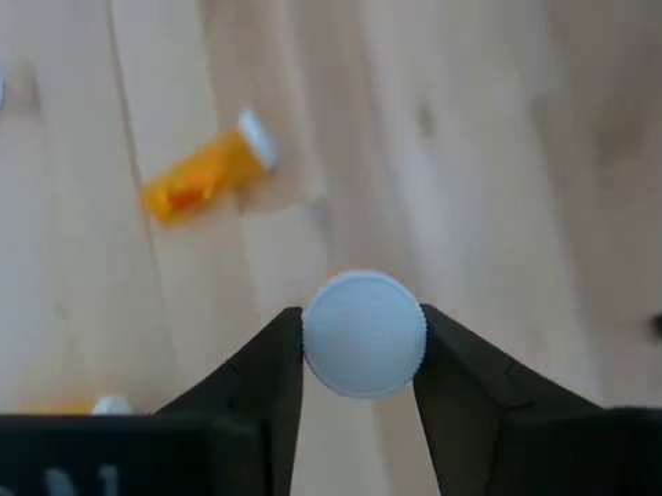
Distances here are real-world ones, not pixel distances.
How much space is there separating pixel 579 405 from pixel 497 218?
0.167m

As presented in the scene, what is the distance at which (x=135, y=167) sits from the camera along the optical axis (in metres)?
0.215

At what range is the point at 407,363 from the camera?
3.48 inches

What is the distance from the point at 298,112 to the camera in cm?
22.1

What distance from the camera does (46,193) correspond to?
0.697 feet

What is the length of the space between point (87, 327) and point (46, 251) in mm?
43

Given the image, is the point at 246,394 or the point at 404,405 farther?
the point at 404,405

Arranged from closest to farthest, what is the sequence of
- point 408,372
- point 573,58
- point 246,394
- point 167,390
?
point 246,394 → point 408,372 → point 167,390 → point 573,58

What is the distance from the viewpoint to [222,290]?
211 millimetres

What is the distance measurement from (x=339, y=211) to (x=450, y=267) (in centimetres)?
5.9

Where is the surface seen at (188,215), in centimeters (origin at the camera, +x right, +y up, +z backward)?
(-6.9, 1.6, -21.4)

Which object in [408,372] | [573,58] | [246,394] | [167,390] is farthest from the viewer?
[573,58]

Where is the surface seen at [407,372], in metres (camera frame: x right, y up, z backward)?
(0.015, -0.025, -0.088)

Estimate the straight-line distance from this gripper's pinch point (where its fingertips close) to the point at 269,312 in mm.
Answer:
108

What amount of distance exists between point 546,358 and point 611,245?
0.063m

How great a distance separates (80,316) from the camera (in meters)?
0.207

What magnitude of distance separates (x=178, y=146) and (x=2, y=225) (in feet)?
0.311

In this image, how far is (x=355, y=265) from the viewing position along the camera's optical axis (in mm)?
214

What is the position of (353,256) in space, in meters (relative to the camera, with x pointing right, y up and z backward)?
(0.011, -0.004, -0.214)

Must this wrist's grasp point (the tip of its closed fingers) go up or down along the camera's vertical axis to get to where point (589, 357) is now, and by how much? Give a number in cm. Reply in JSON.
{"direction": "down", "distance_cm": 3.2}

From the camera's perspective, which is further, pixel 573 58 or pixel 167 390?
pixel 573 58

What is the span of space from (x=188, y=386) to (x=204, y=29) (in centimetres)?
17.7

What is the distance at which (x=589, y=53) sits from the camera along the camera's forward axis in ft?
0.749

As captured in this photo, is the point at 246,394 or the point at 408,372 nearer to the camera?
the point at 246,394

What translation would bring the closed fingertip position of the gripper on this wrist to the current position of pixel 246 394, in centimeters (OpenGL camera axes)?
(-1.8, -0.2, 4.6)

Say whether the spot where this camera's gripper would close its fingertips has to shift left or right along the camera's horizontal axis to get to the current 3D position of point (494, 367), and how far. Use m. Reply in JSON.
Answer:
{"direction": "right", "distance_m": 0.021}

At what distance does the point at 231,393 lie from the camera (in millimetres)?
64
